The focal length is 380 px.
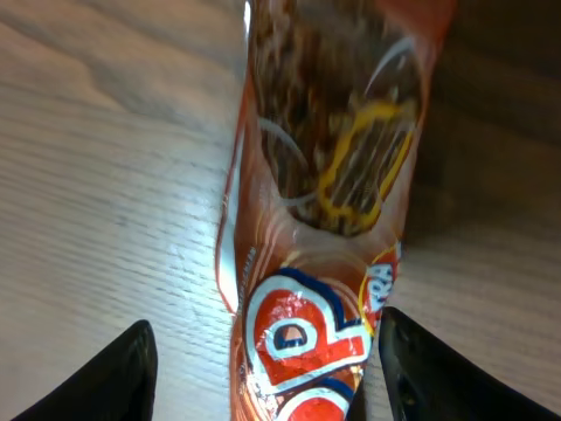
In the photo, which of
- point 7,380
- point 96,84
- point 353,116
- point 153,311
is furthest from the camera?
point 7,380

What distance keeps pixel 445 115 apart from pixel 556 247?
0.158 feet

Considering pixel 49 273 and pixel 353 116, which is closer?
pixel 353 116

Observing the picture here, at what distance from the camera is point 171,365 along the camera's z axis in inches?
5.68

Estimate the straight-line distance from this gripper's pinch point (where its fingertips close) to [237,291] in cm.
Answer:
1.5

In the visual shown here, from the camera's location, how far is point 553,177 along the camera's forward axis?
0.101 m

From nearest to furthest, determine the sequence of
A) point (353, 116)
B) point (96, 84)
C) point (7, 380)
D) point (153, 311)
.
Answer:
point (353, 116)
point (96, 84)
point (153, 311)
point (7, 380)

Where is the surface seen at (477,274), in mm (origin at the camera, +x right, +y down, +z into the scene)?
(57, 18, 113)

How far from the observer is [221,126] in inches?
4.29

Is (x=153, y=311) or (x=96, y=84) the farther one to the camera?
(x=153, y=311)

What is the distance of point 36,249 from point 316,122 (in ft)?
0.390

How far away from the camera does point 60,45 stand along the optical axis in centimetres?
10.8

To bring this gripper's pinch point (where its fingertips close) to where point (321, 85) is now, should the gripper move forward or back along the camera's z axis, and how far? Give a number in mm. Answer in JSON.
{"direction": "back", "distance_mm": 21}

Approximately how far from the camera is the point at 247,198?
0.087m

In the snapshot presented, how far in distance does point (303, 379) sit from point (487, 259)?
63 millimetres

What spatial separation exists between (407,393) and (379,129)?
57mm

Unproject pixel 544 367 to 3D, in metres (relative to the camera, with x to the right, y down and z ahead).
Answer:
(0.080, 0.048, 0.121)

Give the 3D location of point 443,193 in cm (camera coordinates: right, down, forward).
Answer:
(4.4, -0.5, 10.7)

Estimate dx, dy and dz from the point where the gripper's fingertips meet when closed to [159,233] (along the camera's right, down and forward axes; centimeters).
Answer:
(-3.4, -2.7, 3.0)

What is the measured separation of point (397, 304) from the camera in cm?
12.0

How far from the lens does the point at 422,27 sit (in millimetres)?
77

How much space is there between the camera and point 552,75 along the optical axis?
93mm

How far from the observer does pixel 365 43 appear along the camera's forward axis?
0.237 feet

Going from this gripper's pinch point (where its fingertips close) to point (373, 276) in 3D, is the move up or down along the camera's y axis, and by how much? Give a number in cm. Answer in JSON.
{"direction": "up", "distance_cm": 2.0}

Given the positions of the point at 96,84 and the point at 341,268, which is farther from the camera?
the point at 96,84

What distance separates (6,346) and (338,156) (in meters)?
0.168

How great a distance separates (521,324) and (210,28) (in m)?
0.124
